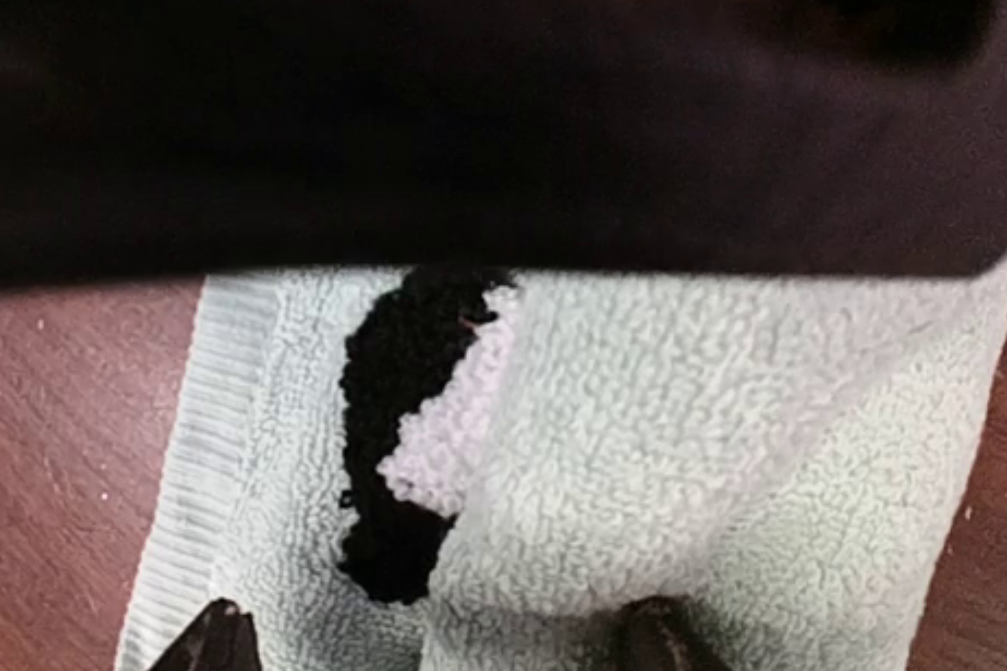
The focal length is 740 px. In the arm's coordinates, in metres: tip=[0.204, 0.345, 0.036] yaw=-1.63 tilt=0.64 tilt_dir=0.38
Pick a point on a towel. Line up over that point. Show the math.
Towel: at (744, 447)
Spot straight below the gripper: (435, 637)
Error right in the picture ≈ 0.038 m
Error up in the picture ≈ 0.029 m
Picture right, in the arm's axes = (cos(yaw), sin(yaw)) = (cos(-1.63), sin(-1.63)) = (-0.059, -0.998)
Picture up, in the arm's axes = (-sin(yaw), cos(yaw)) = (0.998, -0.059)
Move = error right · picture right + error up · picture up = 0.038 · (-0.059, -0.998) + 0.029 · (0.998, -0.059) = (0.027, -0.040) m
New position = tip + move = (0.204, 0.345) + (0.027, -0.040) = (0.231, 0.305) m
Distance to move = √(0.027² + (-0.040)²) = 0.048 m
Already lined up (within 0.02 m)? 0.048 ≥ 0.02, so no
